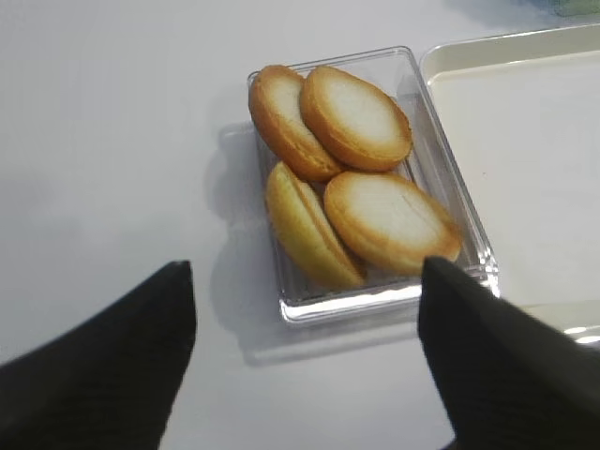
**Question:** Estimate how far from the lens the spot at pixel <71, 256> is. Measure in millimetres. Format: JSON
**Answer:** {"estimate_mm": 356}

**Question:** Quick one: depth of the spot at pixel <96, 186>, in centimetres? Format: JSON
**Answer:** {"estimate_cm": 38.5}

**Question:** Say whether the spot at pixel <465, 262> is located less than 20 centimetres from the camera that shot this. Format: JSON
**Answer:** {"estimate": false}

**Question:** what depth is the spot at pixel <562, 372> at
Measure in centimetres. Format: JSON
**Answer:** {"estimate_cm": 6.6}

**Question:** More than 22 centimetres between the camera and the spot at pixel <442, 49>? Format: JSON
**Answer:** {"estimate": true}

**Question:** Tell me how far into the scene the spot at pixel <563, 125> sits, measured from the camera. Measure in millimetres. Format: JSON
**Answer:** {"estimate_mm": 382}

